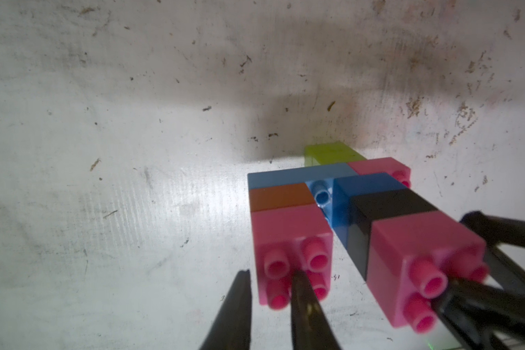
the short blue brick at (351, 186) horizontal offset from tool tip ... right 1.6 inches
forward gap from the gripper tips along the gripper's pointing direction to the pink end brick at (291, 232) ... 0.2 inches
gripper-frame up/down to the short blue brick at (351, 186) ... up 0.8 inches
offset from gripper axis to the orange brick at (289, 194) ... right 0.4 inches, up 0.7 inches
